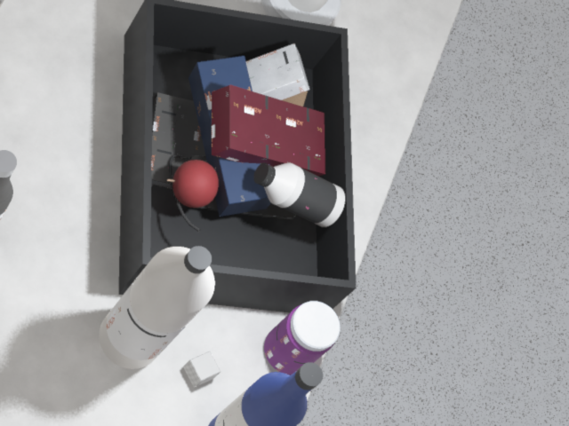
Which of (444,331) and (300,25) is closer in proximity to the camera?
(300,25)

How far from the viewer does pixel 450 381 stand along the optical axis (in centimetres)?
331.7

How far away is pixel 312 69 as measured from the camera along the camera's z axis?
2661mm

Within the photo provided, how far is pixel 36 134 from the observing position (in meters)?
2.468

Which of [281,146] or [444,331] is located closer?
[281,146]

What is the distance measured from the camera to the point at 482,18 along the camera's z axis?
3662 millimetres

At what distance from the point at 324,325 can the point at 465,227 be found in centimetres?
112.6

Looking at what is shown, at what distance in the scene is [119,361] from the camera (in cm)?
236.9

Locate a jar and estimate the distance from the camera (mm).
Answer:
[301, 336], 2359 mm

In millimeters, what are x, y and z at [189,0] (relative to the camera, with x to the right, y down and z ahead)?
(-140, -315, 2636)

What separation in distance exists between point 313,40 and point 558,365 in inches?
43.57

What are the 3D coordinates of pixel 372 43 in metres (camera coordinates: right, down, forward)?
(0.134, -0.259, 2.720)

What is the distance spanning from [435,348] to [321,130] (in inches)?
36.78

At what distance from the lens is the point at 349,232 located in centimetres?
244.1

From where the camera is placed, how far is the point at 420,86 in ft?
8.931

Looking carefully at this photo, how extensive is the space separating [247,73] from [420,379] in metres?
1.011

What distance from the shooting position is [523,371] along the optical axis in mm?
3379

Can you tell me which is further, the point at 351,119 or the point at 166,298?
the point at 351,119
